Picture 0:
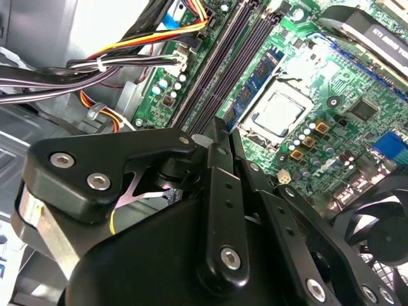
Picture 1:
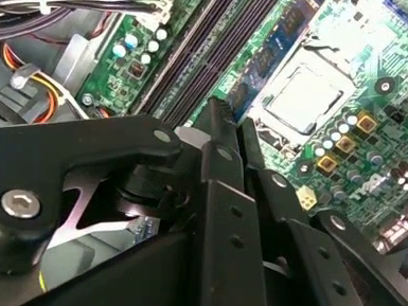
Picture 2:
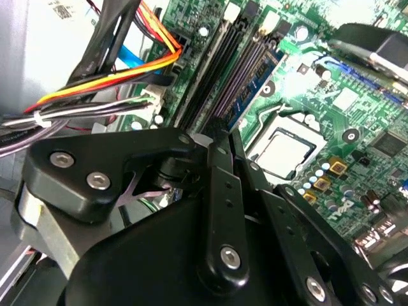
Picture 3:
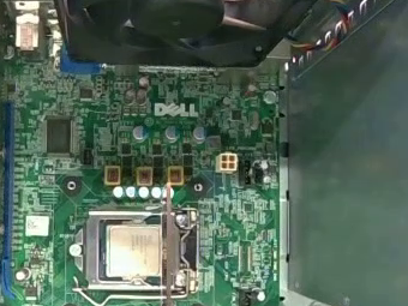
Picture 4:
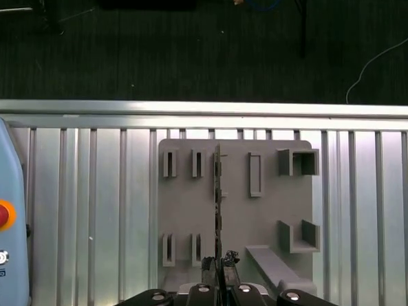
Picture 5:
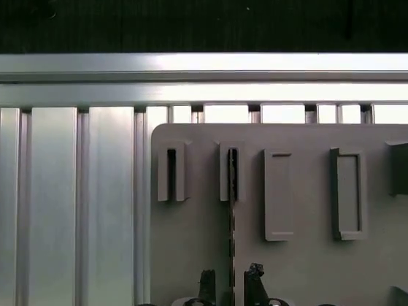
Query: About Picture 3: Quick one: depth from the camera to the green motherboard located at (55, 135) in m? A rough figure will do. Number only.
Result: 0.27
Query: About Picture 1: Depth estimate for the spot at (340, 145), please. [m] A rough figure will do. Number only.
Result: 0.28
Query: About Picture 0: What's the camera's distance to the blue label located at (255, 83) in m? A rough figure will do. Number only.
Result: 0.23
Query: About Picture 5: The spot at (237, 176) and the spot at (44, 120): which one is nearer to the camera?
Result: spot at (237, 176)
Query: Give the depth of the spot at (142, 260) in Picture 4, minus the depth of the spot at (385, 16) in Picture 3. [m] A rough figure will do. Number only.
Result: 0.15
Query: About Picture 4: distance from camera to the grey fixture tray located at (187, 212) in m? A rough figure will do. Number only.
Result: 0.36
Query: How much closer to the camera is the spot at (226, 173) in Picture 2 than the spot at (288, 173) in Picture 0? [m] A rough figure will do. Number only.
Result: 0.18
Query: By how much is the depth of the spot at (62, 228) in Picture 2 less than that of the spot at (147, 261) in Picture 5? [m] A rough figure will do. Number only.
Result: 0.12
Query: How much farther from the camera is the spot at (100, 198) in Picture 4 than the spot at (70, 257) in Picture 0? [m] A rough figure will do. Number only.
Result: 0.29
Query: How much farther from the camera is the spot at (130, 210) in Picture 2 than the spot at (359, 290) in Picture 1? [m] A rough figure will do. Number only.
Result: 0.15
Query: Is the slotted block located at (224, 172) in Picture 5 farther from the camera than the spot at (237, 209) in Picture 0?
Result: Yes
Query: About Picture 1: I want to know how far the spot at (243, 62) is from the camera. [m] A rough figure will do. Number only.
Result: 0.26
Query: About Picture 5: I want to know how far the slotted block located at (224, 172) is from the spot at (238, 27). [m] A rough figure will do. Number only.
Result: 0.99
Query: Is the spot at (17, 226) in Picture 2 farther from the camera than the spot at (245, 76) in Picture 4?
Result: No
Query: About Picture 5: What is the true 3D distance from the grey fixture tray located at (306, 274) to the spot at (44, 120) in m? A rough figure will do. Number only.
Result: 0.21
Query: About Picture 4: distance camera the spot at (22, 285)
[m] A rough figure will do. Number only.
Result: 0.32
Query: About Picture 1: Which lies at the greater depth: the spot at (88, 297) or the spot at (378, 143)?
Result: spot at (378, 143)
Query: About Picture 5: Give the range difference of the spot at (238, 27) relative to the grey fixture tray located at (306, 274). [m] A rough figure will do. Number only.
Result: 0.85
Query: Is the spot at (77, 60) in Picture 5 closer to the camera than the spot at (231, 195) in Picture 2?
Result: No
